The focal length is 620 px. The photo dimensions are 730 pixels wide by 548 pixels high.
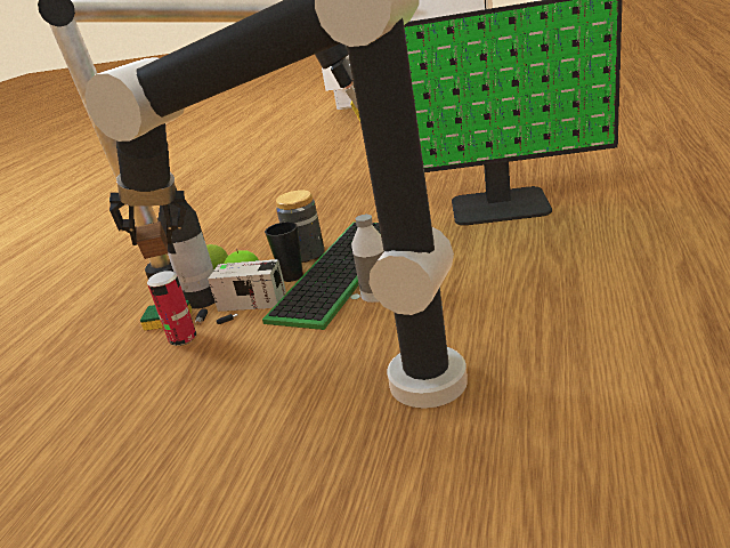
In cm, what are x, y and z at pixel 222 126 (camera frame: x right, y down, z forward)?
(-62.3, -64.8, 274.0)

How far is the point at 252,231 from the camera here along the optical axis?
160.0cm

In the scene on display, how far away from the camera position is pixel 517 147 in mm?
1412

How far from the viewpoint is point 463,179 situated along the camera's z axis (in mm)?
1686

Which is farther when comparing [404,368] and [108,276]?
[108,276]

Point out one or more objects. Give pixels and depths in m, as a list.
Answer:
- keyboard [321, 288]: 1.232 m
- box [246, 285]: 1.210 m
- can [171, 307]: 1.115 m
- block [152, 240]: 0.998 m

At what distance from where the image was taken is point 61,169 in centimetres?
250.7

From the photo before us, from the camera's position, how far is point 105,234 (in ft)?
5.745

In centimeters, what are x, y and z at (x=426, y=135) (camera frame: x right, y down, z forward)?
(13.8, -31.3, 141.2)

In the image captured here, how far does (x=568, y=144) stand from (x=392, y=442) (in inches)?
34.16

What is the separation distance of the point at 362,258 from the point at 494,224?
404 mm

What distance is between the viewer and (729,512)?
672 mm

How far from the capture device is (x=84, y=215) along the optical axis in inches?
76.20

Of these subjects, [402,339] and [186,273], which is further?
[186,273]

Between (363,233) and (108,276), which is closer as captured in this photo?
(363,233)

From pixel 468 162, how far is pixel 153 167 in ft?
2.538

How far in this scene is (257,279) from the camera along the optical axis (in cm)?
119.9

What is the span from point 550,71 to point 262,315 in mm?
792
